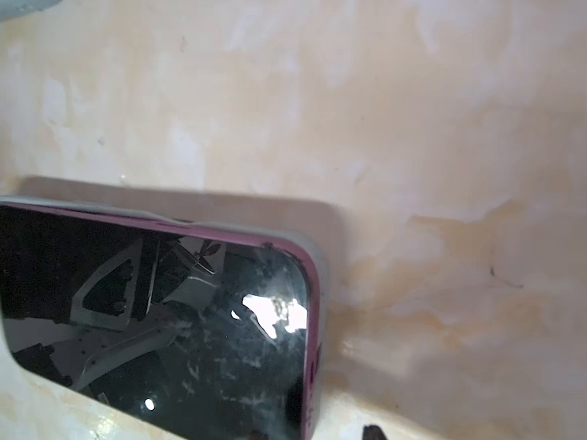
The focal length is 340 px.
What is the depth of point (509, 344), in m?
0.095
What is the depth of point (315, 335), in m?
0.100
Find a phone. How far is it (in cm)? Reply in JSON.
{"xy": [167, 315], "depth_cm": 11.2}
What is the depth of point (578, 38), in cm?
7.9
